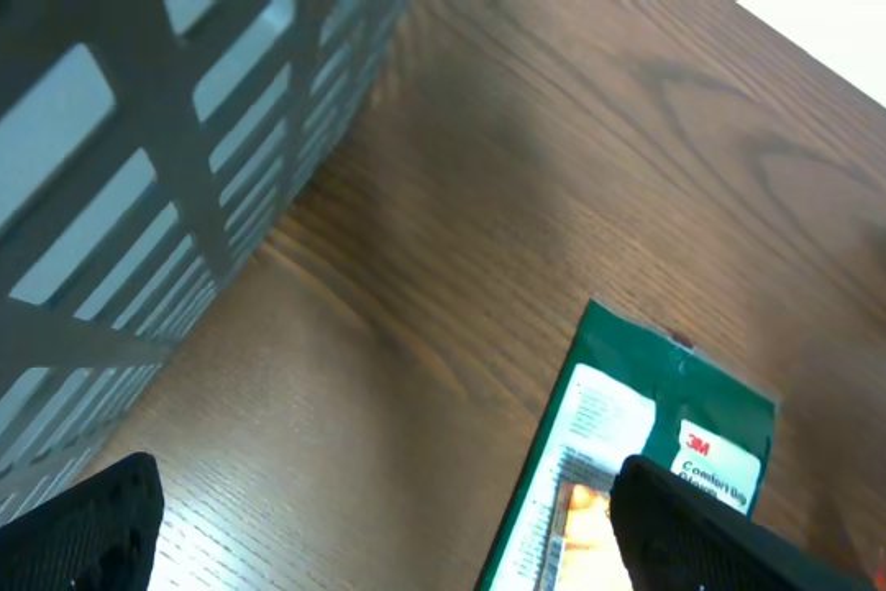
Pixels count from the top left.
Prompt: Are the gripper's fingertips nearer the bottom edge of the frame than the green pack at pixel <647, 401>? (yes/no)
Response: yes

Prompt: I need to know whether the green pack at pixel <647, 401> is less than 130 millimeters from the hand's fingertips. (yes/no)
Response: no

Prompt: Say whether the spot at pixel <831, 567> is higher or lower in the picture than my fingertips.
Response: lower

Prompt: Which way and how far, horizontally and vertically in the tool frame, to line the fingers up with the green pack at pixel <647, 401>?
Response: right: 151 millimeters / down: 114 millimeters

